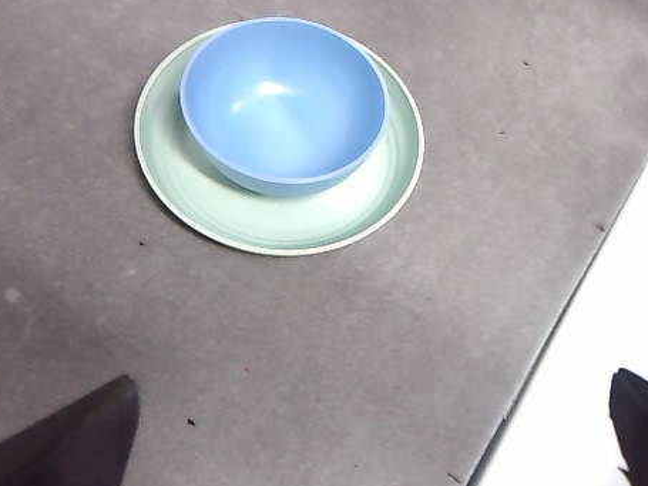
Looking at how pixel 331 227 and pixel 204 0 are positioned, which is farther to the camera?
pixel 204 0

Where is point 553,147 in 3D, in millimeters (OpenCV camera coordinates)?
(185, -77, 510)

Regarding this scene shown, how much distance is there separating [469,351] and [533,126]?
206 mm

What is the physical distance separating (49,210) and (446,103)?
305 mm

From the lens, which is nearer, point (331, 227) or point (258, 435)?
point (258, 435)

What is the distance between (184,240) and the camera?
0.442 meters

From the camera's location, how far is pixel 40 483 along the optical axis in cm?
9.6

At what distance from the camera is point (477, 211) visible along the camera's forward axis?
18.72 inches

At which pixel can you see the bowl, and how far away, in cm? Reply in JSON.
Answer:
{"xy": [284, 104], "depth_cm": 49.1}

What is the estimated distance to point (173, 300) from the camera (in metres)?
0.422

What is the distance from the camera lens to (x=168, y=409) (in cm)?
39.2

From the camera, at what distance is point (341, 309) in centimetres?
43.0

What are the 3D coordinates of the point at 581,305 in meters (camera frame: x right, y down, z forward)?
(0.182, 0.044, 0.445)

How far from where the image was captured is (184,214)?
43.0 cm

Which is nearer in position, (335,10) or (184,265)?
(184,265)

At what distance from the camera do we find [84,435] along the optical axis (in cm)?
10.6

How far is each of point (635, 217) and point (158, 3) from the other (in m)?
0.414

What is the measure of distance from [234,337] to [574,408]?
22.4 centimetres

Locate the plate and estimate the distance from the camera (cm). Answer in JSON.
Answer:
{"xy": [369, 194], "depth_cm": 46.5}
